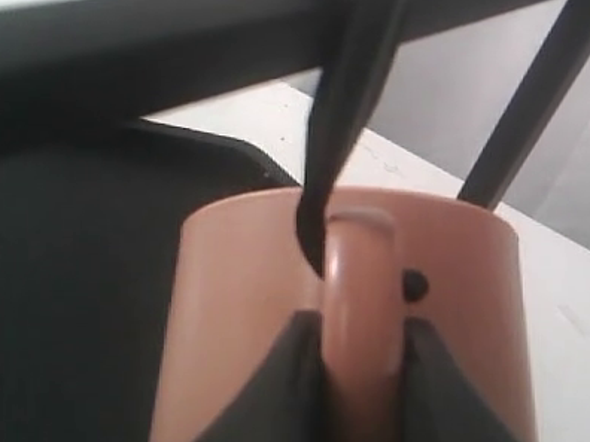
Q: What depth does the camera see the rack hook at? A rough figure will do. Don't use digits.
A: One hundred three millimetres.
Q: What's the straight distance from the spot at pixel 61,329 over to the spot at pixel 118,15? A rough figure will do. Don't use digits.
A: One hundred sixty-seven millimetres.
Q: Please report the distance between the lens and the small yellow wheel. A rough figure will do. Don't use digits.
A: Not visible.
